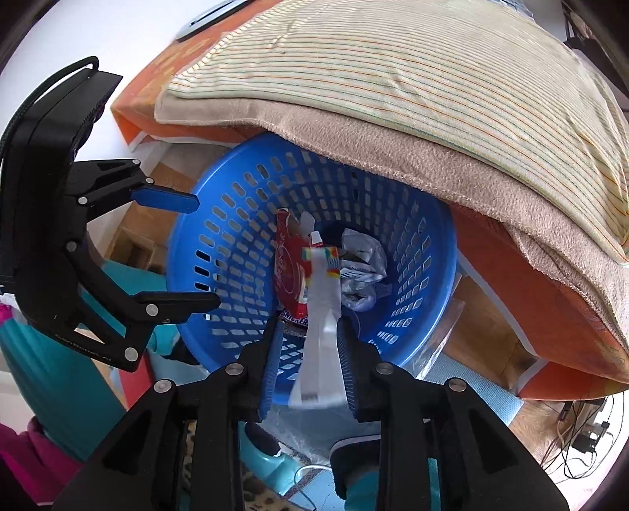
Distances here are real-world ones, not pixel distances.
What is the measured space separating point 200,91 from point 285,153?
0.384 feet

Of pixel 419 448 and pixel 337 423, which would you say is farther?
pixel 337 423

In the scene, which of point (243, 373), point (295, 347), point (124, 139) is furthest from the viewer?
point (124, 139)

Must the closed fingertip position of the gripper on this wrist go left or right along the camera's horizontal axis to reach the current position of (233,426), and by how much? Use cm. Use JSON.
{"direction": "left", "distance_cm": 2.3}

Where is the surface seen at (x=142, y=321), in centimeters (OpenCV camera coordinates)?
(-8.3, 3.0, 9.7)

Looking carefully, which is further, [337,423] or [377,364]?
[337,423]

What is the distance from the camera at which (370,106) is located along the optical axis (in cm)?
12.2

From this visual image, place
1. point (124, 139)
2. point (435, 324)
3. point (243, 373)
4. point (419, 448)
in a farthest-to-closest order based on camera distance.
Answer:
point (124, 139) → point (435, 324) → point (243, 373) → point (419, 448)

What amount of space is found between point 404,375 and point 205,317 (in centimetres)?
19.4

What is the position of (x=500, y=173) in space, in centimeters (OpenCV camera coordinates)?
(10.3, -4.8, 9.4)

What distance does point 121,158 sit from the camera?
56.8cm

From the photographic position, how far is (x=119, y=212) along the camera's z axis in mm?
665

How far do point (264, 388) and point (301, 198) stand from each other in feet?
0.92

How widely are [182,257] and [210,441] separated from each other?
20.5 cm

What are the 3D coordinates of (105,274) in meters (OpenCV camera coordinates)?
(-0.106, 0.007, 0.093)

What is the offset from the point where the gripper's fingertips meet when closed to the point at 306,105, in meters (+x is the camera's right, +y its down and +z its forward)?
(-0.003, -0.138, 0.006)

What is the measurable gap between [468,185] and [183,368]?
1.799 feet

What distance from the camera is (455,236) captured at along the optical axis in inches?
5.83

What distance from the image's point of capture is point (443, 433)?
2.12 inches

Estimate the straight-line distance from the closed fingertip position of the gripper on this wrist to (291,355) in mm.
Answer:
167

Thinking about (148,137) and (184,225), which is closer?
(184,225)

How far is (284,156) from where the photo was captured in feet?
0.82

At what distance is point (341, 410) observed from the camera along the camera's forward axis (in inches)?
13.89

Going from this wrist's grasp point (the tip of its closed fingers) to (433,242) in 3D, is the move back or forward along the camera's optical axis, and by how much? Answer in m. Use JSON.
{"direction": "forward", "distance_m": 0.044}

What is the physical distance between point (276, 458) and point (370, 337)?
0.29 meters

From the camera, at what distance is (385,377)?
7.3 centimetres

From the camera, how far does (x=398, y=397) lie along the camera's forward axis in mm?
62
